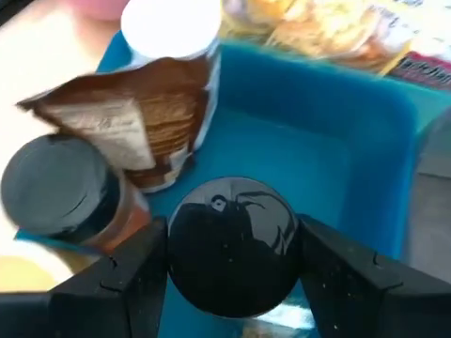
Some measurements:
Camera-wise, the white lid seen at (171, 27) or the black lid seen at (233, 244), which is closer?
black lid
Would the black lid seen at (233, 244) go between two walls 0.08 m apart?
Yes
